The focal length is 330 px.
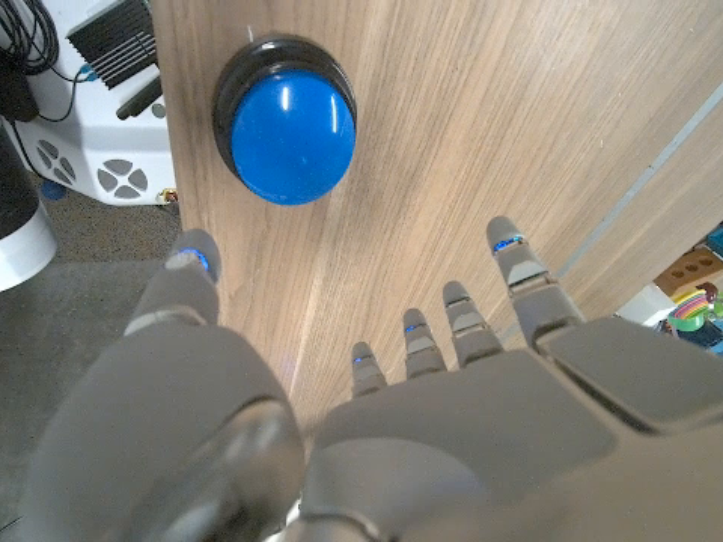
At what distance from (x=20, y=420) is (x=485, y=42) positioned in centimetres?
122.8

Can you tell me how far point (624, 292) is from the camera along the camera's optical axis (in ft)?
2.010

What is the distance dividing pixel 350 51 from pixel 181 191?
13.3 centimetres

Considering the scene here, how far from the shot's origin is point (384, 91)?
0.223 m

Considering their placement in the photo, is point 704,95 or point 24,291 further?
point 24,291

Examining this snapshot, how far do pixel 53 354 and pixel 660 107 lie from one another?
1.376 m

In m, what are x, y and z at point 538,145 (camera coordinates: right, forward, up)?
(0.150, 0.304, 0.098)

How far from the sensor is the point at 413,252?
0.343 meters

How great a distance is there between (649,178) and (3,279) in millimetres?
793

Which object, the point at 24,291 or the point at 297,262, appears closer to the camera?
the point at 297,262

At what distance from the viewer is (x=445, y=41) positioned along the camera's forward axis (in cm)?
21.7

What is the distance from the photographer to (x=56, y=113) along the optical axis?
0.615m

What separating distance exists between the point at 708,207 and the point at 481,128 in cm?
43.8

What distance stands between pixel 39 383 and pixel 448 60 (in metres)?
1.226

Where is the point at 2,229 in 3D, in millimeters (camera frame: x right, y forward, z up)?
(-445, 382, 47)

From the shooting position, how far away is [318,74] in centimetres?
17.8

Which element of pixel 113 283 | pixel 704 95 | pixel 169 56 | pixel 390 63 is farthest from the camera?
pixel 113 283

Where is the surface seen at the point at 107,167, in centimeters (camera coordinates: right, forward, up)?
(-54.2, 68.1, 20.2)

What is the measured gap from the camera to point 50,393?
2.800 ft

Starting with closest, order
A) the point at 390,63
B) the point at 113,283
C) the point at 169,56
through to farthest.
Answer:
the point at 169,56 < the point at 390,63 < the point at 113,283

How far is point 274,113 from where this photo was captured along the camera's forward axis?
17.4 centimetres

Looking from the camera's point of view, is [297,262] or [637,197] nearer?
[297,262]

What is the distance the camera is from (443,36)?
21.4cm
